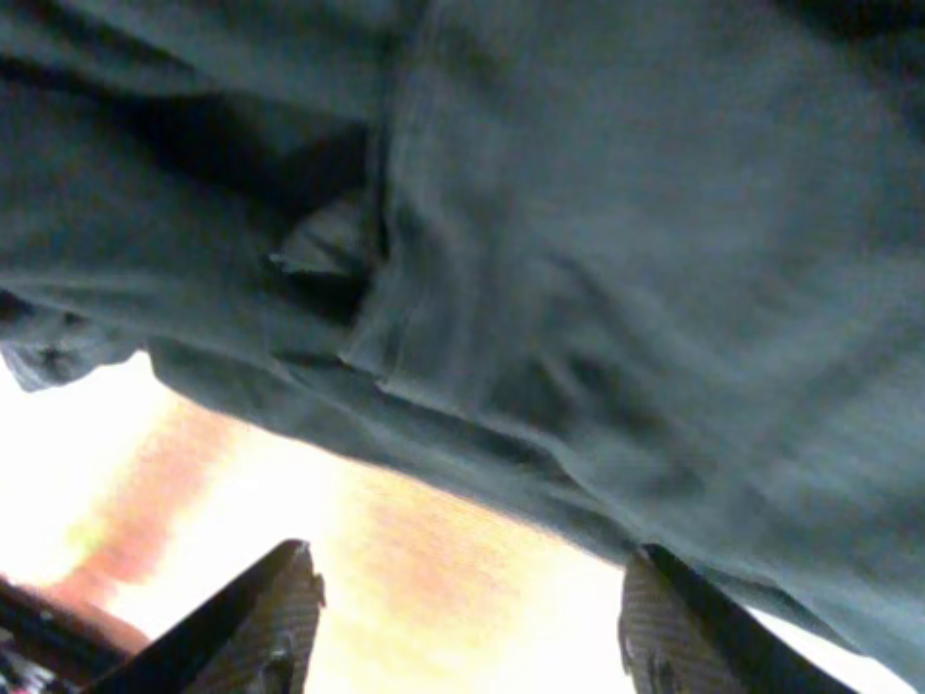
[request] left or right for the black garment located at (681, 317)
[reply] Going by the photo, right.
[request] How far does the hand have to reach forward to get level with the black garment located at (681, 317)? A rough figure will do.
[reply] Close to 0.08 m.
